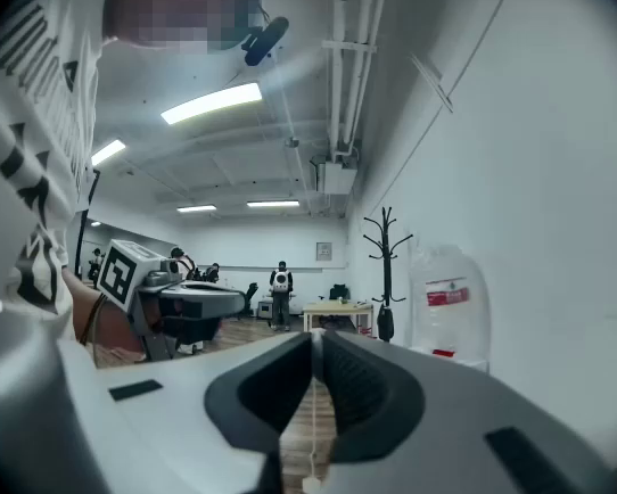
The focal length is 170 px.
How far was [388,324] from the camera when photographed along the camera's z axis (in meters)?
1.163

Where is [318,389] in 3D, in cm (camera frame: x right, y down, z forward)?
(9.1, 158.1, 158.1)

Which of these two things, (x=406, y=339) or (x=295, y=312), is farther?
(x=295, y=312)

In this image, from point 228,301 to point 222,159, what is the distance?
3.906 metres

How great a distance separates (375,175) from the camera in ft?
7.430

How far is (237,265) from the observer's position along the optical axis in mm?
5219

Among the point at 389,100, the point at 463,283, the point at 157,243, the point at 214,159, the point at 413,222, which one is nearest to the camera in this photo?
the point at 463,283

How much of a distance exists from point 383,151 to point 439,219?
1.407 m

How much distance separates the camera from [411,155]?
1175mm

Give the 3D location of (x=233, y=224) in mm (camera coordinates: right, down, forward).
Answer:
(-2457, -729, 5431)

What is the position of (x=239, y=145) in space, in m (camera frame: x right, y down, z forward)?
(-1.225, -1.788, 2.683)

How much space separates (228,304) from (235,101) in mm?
2106

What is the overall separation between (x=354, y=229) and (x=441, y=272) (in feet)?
11.733

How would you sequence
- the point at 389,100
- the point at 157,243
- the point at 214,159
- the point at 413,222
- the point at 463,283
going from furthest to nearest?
the point at 157,243, the point at 214,159, the point at 389,100, the point at 413,222, the point at 463,283

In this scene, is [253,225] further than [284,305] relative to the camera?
Yes

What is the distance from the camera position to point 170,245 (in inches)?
196.41

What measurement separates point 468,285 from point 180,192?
5.832 meters

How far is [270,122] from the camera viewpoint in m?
2.408

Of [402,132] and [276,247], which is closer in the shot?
[402,132]

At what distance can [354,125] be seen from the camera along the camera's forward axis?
1.635 m

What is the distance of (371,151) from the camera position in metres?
2.349

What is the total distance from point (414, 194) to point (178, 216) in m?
6.797

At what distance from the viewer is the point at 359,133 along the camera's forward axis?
2366 millimetres
